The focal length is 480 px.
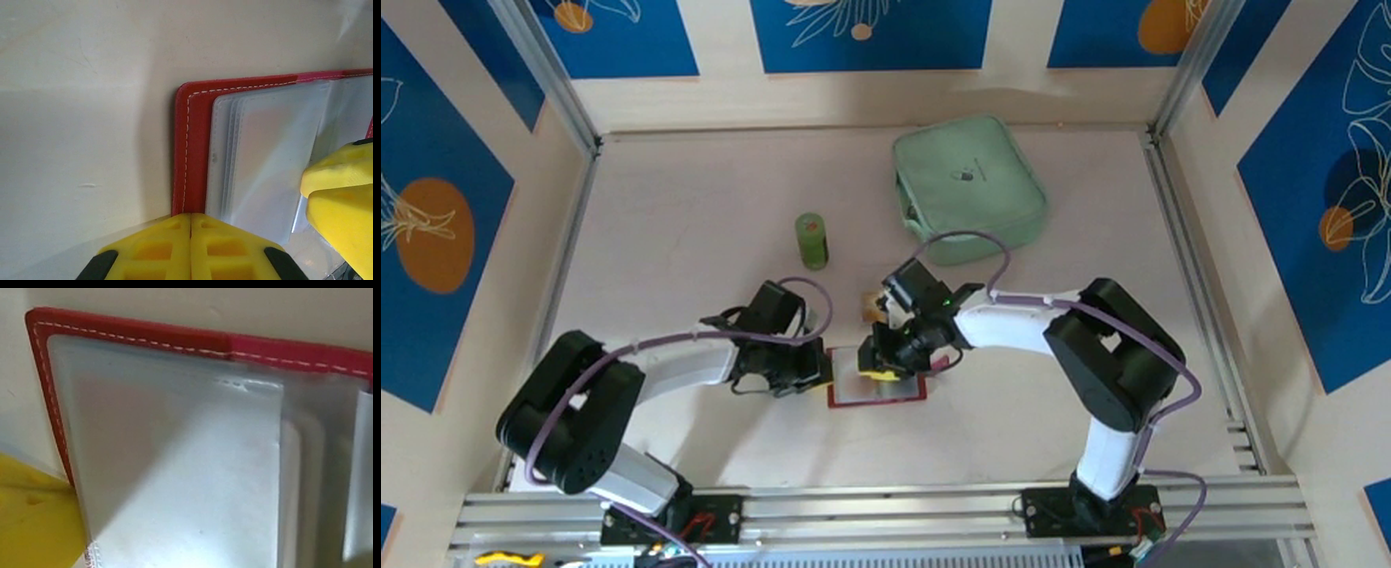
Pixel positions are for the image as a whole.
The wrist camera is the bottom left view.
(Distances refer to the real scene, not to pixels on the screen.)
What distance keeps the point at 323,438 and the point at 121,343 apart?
0.157 ft

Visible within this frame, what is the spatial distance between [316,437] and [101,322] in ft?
0.178

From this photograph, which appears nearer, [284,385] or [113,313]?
[284,385]

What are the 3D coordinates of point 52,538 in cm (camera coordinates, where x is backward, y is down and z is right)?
(-12.0, 2.8, -3.4)

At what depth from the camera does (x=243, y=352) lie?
8.0cm

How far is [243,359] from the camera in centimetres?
8.0

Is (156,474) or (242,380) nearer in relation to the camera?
(242,380)

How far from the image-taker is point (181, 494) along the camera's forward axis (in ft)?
0.320

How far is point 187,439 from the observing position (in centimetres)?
9.1

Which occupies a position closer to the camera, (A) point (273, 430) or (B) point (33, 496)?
(A) point (273, 430)

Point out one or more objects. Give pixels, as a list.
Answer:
- clear sleeve [174,490]

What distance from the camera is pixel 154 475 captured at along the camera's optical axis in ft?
0.333

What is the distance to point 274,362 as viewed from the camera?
3.02 inches

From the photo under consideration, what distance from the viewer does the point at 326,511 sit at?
0.253ft

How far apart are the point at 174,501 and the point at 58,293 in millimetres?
56

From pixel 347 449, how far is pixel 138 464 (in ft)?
0.157

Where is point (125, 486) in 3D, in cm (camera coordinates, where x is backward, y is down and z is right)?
(-11.0, 1.4, -1.4)

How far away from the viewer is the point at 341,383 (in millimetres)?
70
